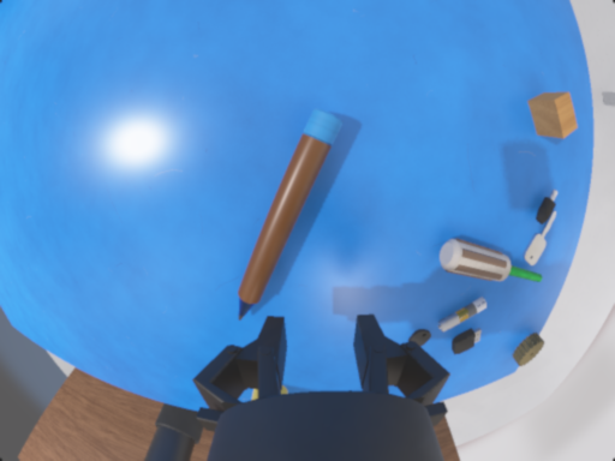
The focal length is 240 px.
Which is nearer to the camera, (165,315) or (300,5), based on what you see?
(300,5)

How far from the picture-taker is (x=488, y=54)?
0.091 metres

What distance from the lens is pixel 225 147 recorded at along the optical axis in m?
0.122

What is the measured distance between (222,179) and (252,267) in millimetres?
53

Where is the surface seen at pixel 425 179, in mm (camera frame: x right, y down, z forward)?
(69, -30, 126)

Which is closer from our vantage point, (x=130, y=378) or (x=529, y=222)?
(x=529, y=222)

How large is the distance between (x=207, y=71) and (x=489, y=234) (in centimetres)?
21.2

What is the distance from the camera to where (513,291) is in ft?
0.516

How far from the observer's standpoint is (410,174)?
12.5 cm

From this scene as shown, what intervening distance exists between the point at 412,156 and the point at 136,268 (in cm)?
21.1

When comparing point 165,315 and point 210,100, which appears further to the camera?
point 165,315

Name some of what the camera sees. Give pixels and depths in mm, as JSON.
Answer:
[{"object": "block", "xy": [545, 118], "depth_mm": 90}, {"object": "key", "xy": [421, 336], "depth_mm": 168}, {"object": "marker", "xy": [287, 205], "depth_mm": 117}, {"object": "battery", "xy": [461, 315], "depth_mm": 154}, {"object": "screwdriver", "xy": [481, 262], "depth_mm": 123}, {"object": "plug", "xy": [465, 340], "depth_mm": 165}]

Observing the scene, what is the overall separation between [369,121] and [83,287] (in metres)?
0.302

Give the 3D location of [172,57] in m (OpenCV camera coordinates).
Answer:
(-0.081, -0.104, 0.099)

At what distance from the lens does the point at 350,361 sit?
0.184 metres

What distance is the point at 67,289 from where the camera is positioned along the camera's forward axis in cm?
17.4

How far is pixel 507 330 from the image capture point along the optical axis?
7.00 inches

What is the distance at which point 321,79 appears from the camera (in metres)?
0.107
